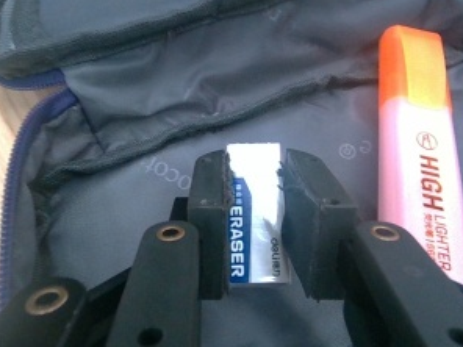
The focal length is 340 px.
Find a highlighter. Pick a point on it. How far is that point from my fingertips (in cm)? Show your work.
Where the fingertips would meet: at (253, 179), depth ≈ 11.2 cm
Highlighter: at (421, 194), depth ≈ 10.3 cm
Forward = object depth − fingertip depth = 10.3 − 11.2 = -0.9 cm
Right of the fingertips ≈ 5.1 cm
Down from the fingertips ≈ 0.4 cm
Total distance = √(forward² + right² + down²) = √((-0.9)² + 5.1² + 0.4²) = 5.2 cm
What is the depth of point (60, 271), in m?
0.111
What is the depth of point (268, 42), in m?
0.140
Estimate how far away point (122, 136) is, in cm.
13.4
